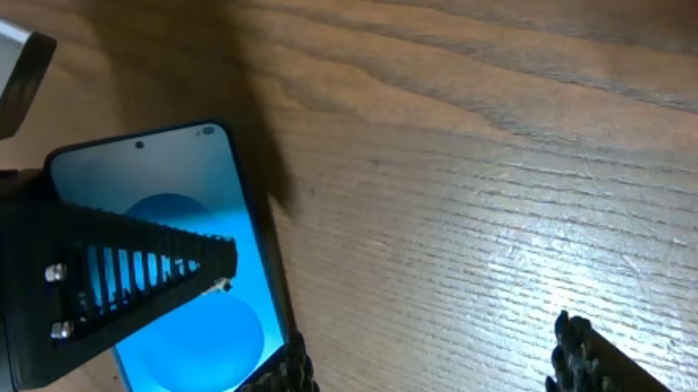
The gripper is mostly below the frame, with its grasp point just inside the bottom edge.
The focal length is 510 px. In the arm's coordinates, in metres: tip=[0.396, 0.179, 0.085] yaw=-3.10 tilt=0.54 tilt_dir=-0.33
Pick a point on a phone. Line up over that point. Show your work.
Phone: at (158, 177)
Going straight down, the gripper lands at: (556, 233)
Gap right in the image ~ -0.158 m
Gap up in the image ~ 0.011 m
Image right, in the arm's axes = (cos(yaw), sin(yaw)) = (cos(-3.10), sin(-3.10)) = (-0.999, -0.042)
Image up, in the arm's axes = (-sin(yaw), cos(yaw)) = (0.042, -0.999)
Move = gap right * image right + gap up * image up = -0.158 * (-0.999, -0.042) + 0.011 * (0.042, -0.999) = (0.158, -0.004) m
New position = tip + move = (0.396, 0.179) + (0.158, -0.004) = (0.554, 0.175) m
Length of the move = sqrt(0.158**2 + (-0.004)**2) = 0.158 m
Lined up before moving (within 0.02 m)? 0.158 >= 0.02, so no
